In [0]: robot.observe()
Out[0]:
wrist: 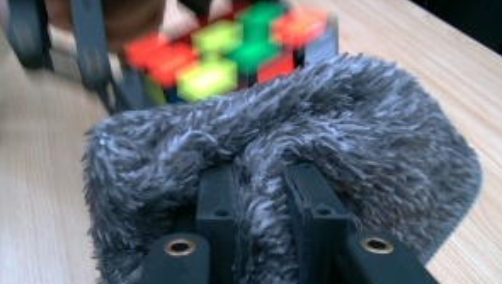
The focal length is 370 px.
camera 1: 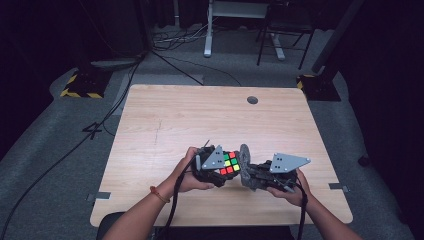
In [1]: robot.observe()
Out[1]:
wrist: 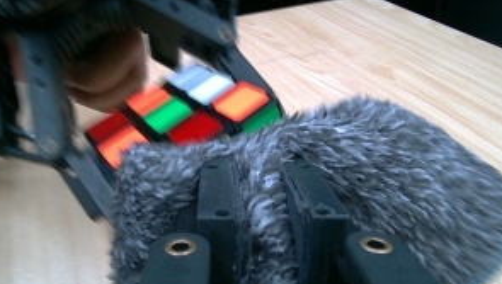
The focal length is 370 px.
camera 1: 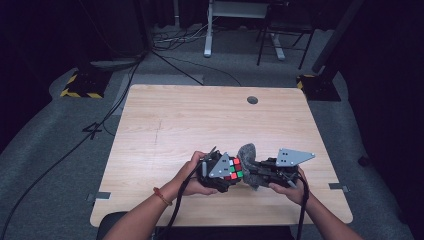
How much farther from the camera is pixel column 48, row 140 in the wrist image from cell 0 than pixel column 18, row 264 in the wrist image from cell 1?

5.1 cm

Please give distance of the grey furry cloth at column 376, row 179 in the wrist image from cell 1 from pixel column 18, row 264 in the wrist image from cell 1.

23.2 cm

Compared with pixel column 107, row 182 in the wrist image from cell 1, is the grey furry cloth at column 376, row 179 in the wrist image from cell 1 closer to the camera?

Yes

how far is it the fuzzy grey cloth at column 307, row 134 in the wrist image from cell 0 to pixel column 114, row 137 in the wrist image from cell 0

4.9 cm

